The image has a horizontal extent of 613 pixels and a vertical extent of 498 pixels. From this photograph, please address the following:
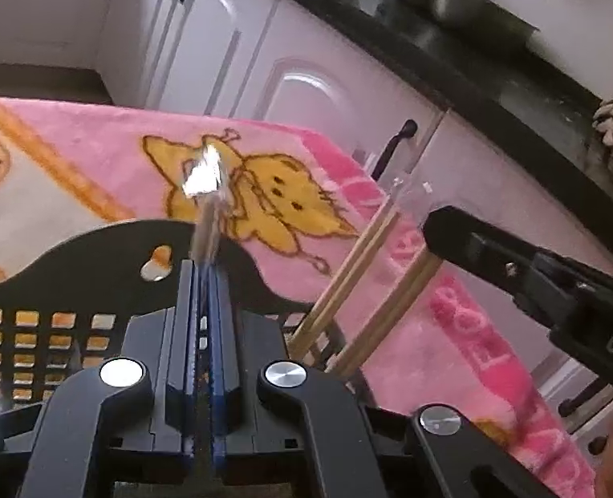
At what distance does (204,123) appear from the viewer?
1.847ft

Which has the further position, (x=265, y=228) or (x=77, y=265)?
(x=265, y=228)

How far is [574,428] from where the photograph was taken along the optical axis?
0.479 m

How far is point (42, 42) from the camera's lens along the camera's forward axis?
4.304ft

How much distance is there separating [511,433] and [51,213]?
42.6cm

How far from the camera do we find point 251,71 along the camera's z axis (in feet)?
2.835

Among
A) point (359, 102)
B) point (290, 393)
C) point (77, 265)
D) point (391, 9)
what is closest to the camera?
point (290, 393)

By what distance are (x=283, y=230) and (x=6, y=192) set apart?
0.831 feet

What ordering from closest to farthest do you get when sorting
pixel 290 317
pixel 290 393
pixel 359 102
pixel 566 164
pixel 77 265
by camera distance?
pixel 290 393
pixel 77 265
pixel 290 317
pixel 566 164
pixel 359 102

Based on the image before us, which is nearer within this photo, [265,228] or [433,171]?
[265,228]

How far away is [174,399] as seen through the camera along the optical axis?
0.079 metres

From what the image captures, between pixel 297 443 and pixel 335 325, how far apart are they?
0.154m

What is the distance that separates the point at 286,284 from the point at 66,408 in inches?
13.86

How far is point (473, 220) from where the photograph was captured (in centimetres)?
17.3

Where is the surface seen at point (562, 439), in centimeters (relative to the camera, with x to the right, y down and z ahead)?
(25.9, 19.4, 41.7)

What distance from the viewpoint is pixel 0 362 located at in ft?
0.561

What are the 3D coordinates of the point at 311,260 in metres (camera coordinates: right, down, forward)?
(0.005, 0.010, 0.459)

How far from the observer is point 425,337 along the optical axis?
17.47 inches

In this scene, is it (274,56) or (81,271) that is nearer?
(81,271)

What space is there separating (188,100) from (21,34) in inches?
28.26

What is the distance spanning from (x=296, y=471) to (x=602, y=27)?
111.0 cm

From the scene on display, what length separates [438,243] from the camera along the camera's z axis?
181mm

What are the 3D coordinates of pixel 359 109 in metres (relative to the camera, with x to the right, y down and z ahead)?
(0.079, -0.196, 0.691)
